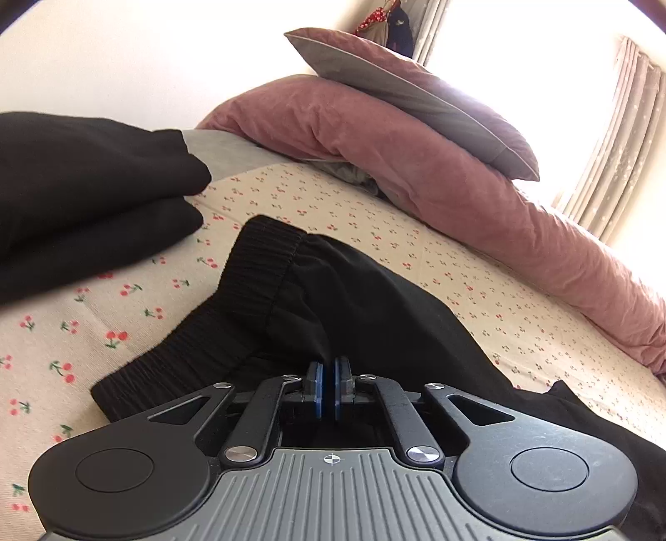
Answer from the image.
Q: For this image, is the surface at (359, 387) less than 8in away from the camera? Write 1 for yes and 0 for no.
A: 1
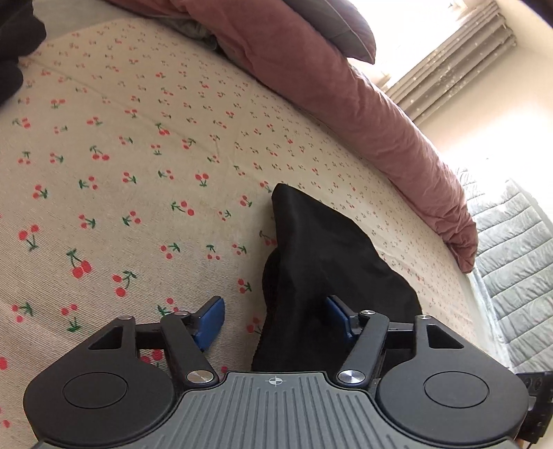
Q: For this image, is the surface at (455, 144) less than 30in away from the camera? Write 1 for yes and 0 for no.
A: 0
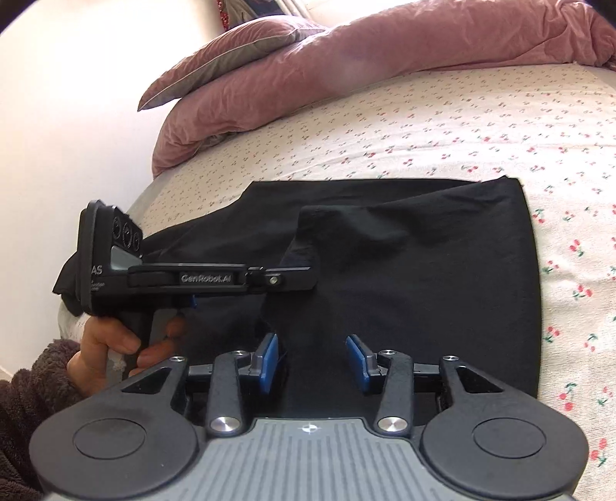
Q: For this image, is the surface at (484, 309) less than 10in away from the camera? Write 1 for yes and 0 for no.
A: 1
